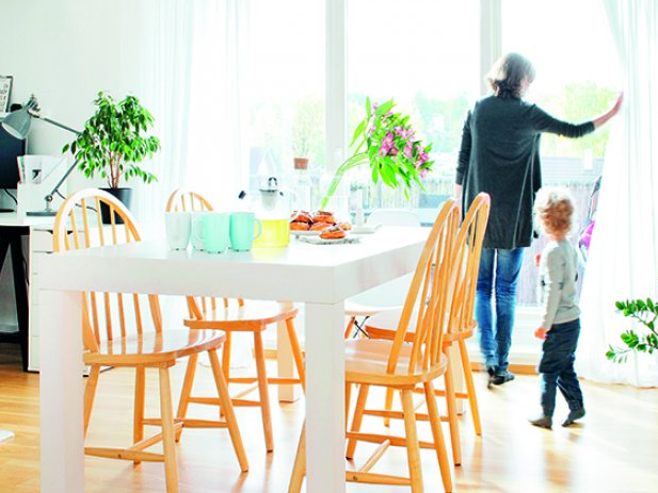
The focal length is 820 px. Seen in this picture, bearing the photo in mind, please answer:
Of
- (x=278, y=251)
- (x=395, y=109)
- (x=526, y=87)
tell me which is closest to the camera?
(x=278, y=251)

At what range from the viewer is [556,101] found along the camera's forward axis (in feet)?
13.5

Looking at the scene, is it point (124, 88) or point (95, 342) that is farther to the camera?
point (124, 88)

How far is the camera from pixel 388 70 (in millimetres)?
4349

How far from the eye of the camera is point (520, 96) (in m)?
3.60

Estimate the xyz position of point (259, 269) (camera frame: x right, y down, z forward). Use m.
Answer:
(-0.15, 0.05, 1.84)

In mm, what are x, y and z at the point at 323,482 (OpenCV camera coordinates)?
(-11, 517, 1806)

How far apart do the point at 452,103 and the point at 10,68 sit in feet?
8.36

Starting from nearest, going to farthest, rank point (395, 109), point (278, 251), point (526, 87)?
point (278, 251) < point (526, 87) < point (395, 109)

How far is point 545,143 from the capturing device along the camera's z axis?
4118mm

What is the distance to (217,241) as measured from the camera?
2.08m

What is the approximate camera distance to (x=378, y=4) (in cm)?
433

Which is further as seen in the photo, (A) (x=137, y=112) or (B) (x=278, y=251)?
(A) (x=137, y=112)

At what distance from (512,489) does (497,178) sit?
60.3 inches

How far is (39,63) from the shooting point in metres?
4.73

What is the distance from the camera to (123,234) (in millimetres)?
4233

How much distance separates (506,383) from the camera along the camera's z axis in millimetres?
3775

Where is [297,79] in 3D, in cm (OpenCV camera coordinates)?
(-17, -90, 445)

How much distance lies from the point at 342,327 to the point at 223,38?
2840 mm

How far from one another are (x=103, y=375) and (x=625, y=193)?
2.62 m

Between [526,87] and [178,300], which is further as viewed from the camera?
[178,300]

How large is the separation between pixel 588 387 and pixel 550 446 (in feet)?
3.15

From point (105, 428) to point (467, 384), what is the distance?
4.49 ft
